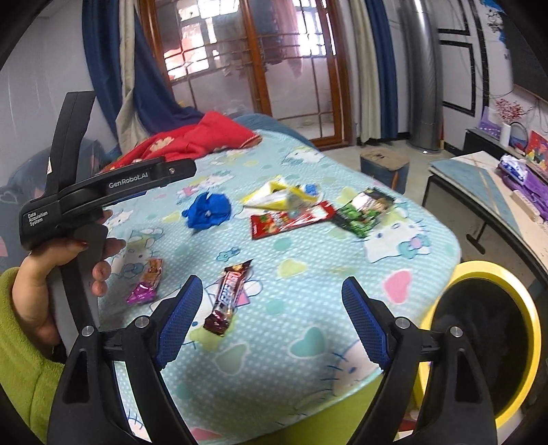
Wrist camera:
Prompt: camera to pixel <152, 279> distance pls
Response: The camera is 21.8 centimeters from pixel <152, 279>.

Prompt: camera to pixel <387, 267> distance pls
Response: The camera is 18.3 centimeters from pixel <387, 267>.

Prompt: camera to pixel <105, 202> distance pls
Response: The camera is 10.5 centimeters from pixel <105, 202>.

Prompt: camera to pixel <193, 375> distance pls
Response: The camera is 13.3 centimeters from pixel <193, 375>.

